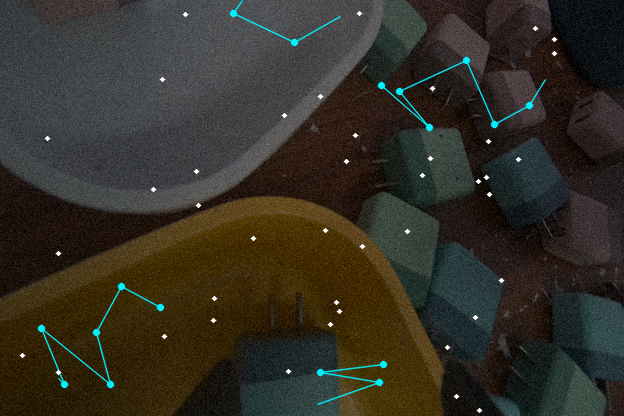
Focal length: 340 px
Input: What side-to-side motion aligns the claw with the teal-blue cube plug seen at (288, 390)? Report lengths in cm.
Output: 1.8 to the left
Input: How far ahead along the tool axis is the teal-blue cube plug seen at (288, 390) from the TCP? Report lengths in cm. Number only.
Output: 1.8
